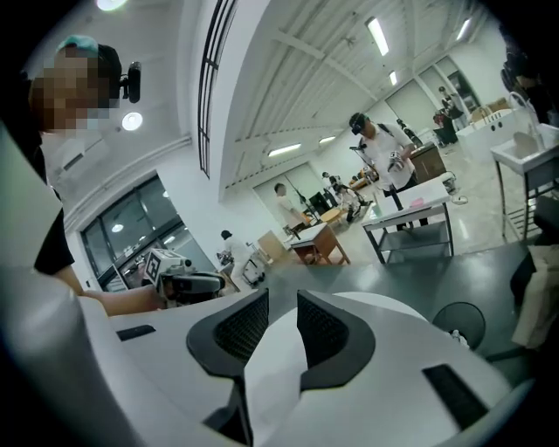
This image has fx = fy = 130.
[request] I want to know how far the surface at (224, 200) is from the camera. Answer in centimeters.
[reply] around 388.0cm
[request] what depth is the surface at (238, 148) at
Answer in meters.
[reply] around 2.314m
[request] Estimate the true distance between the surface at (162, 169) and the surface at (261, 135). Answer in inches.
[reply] around 128.0in
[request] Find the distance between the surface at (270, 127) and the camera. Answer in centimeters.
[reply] around 242.5cm
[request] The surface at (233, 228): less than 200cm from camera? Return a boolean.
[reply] false
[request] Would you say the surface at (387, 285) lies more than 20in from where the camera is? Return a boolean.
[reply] true
